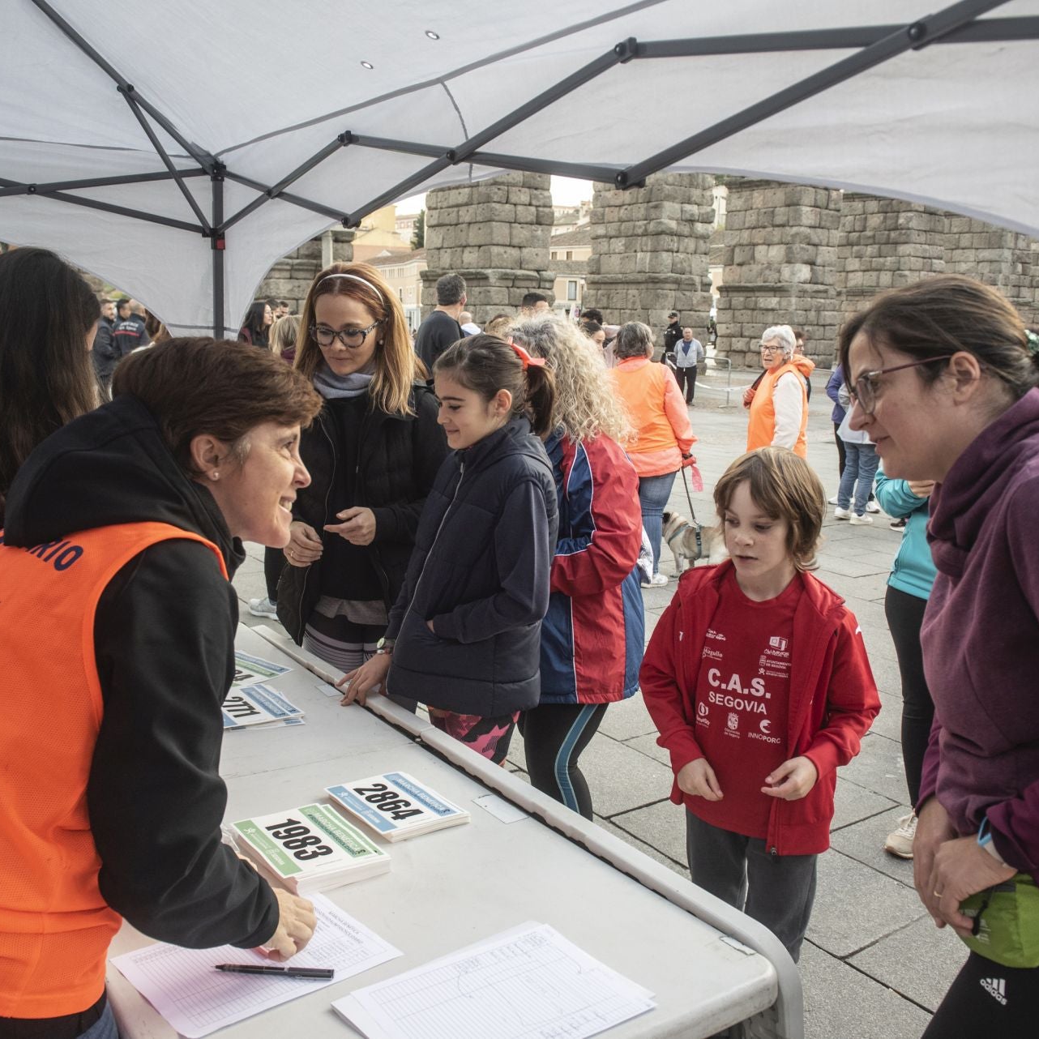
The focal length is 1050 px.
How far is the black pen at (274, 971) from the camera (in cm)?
159.5
